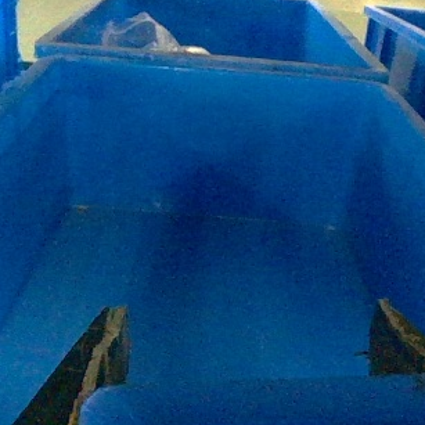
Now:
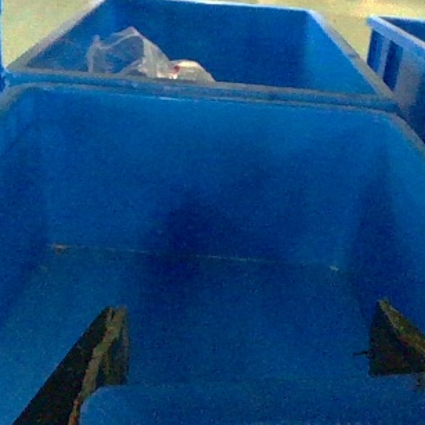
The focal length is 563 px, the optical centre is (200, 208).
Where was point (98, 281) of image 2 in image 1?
[117, 236]
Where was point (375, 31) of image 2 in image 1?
[372, 19]
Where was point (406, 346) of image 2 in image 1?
on the gripper
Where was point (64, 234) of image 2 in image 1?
[85, 196]
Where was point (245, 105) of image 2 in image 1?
[251, 76]
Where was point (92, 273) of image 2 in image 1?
[111, 229]
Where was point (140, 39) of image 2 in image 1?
[152, 24]
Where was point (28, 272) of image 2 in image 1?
[54, 226]
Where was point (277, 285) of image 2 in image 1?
[280, 241]
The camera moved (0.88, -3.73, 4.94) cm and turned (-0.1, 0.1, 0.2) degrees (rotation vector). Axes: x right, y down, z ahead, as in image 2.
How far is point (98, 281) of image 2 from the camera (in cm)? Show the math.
In image 1: (117, 236)
Lens distortion: small
Corrected for the turn = (117, 236) rotated by (0.1, -0.1, -0.2) degrees = (116, 235)
Shift in y = 235 - 281 = -46 px
Pixels from centre = 235 - 208 = 27 px
Depth = (focal length * move down - pixels from centre * move ahead) / shift = (563 * (-3.73) - 27 * 4.94) / (-46) = (-2099.99 - 133.38) / (-46) = -2233.37 / (-46) = 48.6 cm
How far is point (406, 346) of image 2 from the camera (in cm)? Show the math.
In image 1: it moves with the camera, so can't triangulate
Depth: about 7.6 cm
